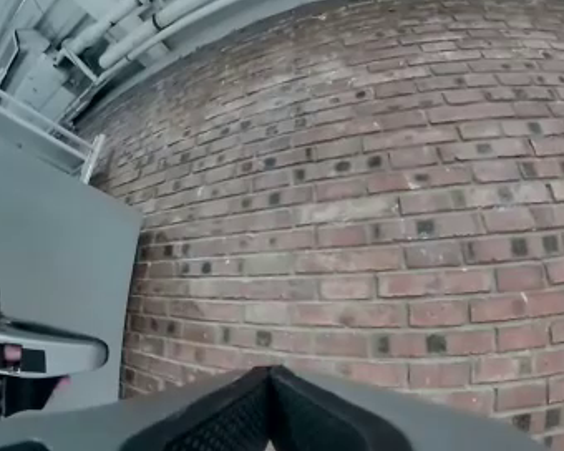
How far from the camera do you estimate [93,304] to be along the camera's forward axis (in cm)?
54.6

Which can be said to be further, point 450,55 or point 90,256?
point 450,55

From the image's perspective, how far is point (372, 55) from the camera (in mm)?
724

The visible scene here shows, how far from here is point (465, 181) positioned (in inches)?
19.55

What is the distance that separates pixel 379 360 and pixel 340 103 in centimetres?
67.4

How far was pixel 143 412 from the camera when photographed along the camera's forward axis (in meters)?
0.057

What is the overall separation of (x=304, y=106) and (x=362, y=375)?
2.412 ft

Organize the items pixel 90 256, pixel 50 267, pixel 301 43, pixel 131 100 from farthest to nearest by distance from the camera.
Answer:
pixel 131 100 > pixel 301 43 > pixel 90 256 > pixel 50 267

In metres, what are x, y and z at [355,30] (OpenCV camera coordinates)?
(0.279, -0.726, 0.799)

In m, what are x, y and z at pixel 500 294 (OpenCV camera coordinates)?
(0.431, 0.127, 0.397)

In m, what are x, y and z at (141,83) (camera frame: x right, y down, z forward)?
(-0.880, -0.926, 1.369)

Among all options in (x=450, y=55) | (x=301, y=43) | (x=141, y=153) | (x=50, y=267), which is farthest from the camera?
(x=141, y=153)

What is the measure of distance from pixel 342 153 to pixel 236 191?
12.40 inches

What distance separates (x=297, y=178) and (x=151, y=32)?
1.198 m

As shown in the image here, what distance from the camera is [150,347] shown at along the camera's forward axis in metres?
0.647

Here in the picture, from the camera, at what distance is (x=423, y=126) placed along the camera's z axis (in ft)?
1.895

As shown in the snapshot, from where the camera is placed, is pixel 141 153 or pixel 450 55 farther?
pixel 141 153

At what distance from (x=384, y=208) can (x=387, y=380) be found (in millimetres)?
364

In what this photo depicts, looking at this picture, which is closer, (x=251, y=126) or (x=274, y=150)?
(x=274, y=150)

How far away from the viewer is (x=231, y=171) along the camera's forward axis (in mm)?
760

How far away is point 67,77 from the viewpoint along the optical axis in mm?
1302

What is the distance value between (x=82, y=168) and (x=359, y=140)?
1.297 m

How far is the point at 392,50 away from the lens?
703 mm
